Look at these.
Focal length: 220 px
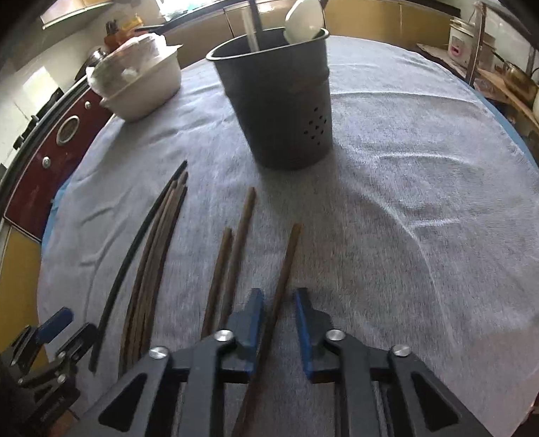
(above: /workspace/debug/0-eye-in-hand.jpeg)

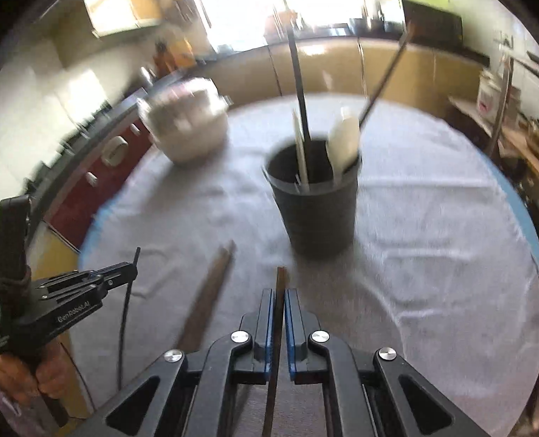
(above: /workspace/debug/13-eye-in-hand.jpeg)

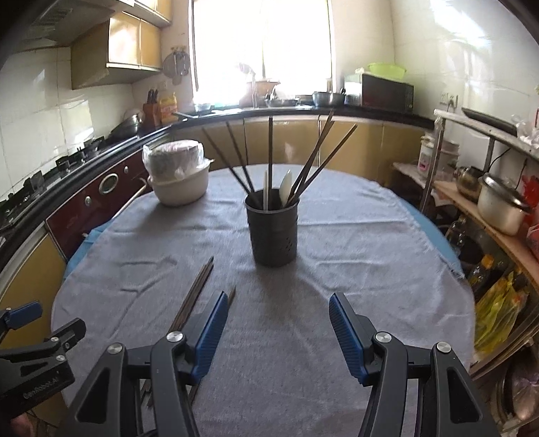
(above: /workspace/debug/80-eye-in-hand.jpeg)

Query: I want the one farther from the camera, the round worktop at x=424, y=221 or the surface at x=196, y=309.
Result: The round worktop at x=424, y=221
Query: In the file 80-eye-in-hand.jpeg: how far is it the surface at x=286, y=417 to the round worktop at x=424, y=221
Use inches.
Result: About 18.8 inches
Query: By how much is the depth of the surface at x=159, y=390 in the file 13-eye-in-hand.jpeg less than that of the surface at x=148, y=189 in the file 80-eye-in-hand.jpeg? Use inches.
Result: 31.2 inches
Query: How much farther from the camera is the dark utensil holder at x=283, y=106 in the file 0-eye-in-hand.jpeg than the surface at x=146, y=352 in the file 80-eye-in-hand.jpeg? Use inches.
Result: 2.3 inches
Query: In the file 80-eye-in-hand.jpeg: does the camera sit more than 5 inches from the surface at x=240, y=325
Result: Yep
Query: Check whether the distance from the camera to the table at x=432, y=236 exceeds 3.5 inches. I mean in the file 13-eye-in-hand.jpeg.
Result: Yep
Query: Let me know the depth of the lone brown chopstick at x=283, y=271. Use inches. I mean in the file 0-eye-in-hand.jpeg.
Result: About 5.3 inches
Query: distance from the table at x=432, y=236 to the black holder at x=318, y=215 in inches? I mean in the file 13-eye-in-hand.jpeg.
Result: About 5.7 inches
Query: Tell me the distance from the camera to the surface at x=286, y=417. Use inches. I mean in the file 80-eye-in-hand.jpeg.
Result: About 5.8 inches
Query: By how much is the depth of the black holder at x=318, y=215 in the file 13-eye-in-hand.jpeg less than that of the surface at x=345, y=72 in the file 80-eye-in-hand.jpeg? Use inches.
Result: 49.0 inches
